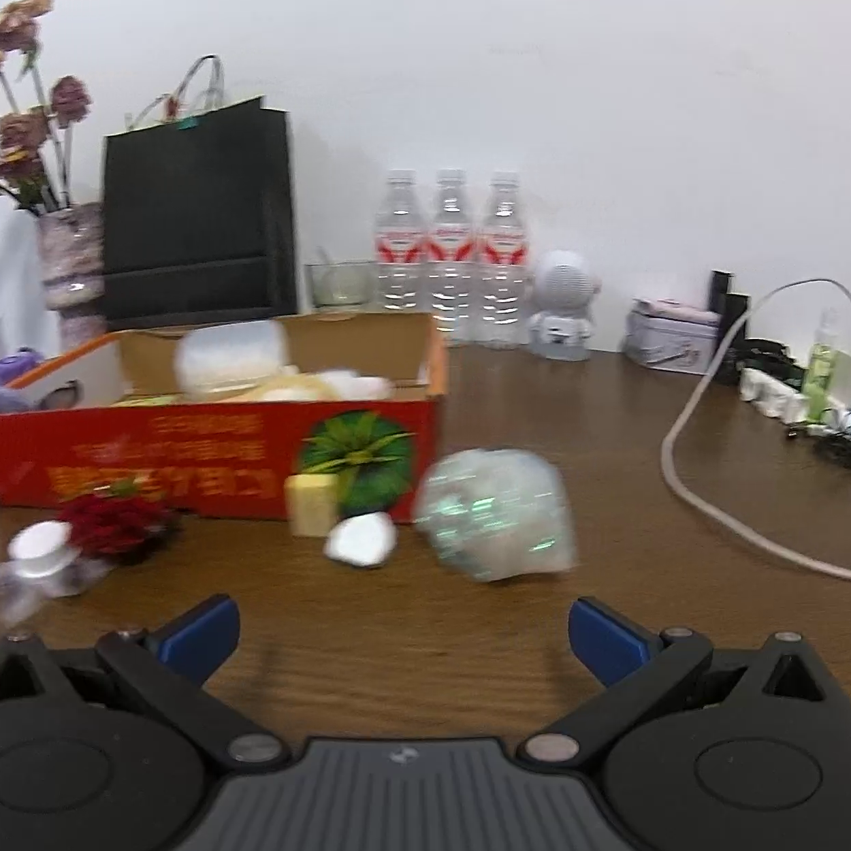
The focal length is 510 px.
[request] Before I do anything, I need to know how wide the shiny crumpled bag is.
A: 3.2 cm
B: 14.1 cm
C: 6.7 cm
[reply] C
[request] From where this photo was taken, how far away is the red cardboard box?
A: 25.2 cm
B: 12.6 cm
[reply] A
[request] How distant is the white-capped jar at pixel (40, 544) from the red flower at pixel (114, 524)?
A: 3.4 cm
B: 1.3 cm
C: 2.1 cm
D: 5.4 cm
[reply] D
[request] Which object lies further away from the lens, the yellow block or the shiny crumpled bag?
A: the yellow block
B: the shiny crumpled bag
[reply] A
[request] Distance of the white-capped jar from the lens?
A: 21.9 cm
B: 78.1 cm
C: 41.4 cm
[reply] A
